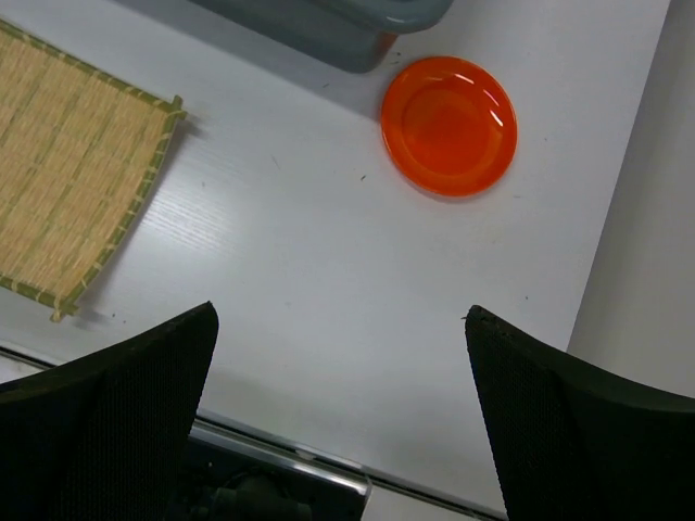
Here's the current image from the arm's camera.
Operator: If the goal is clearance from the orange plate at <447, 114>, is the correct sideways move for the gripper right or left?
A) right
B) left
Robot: B
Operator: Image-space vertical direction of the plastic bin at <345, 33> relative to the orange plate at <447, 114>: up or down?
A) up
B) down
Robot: A
